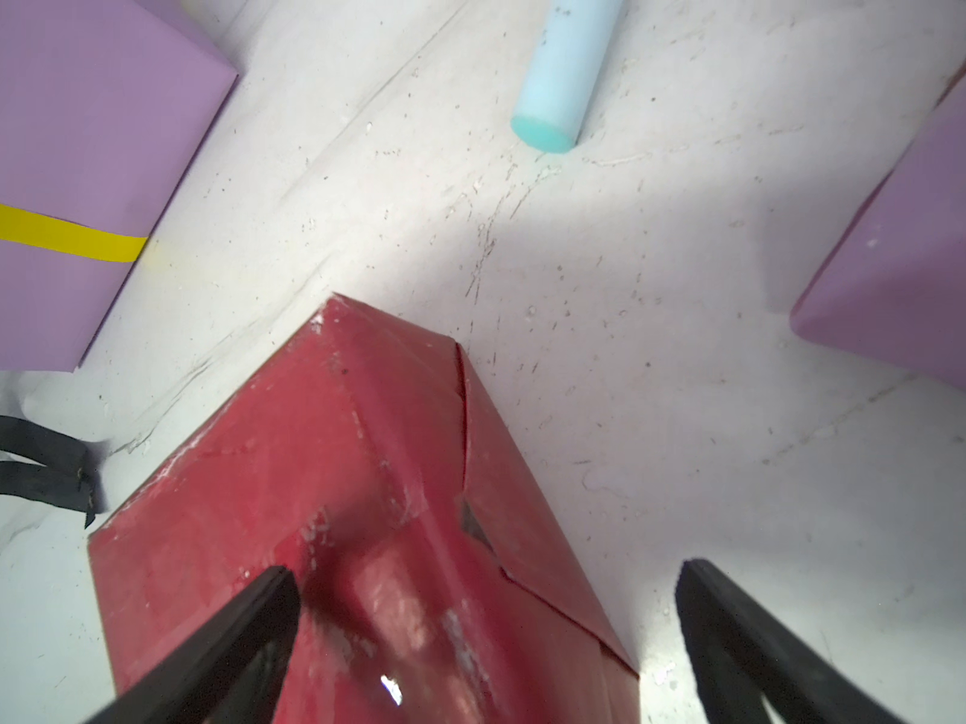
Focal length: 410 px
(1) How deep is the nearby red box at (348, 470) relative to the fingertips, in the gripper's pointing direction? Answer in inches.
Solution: 0.5 inches
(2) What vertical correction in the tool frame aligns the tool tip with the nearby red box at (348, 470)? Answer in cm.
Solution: up: 2.1 centimetres
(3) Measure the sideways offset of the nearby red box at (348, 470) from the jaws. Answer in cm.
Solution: left: 3.3 centimetres
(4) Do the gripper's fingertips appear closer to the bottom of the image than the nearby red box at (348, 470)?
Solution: yes
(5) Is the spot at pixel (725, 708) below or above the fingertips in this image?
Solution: below
